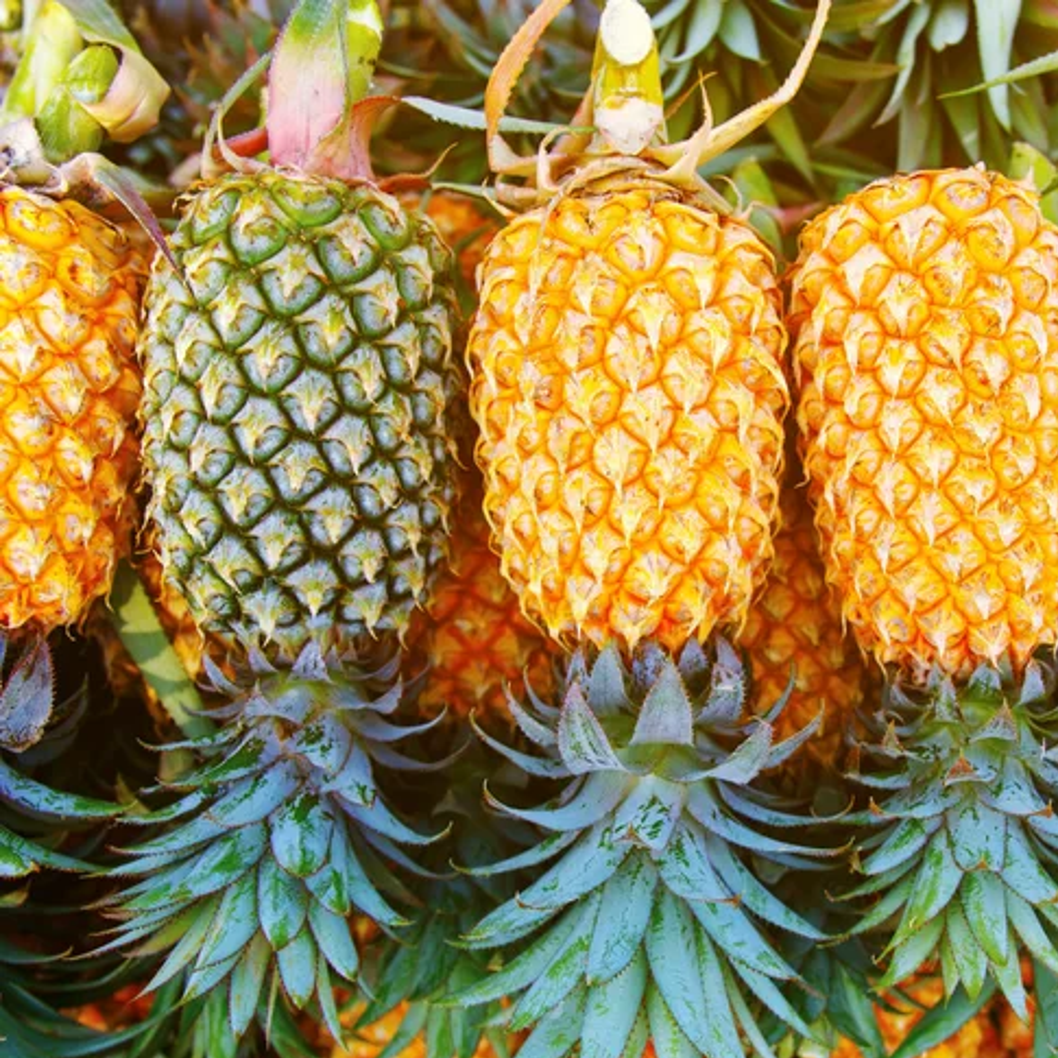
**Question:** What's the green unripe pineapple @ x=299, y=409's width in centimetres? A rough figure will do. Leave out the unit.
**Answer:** 10

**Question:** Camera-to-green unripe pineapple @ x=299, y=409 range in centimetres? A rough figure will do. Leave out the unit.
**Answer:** 48

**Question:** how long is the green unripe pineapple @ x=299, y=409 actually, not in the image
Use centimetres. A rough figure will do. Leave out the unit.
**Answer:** 15

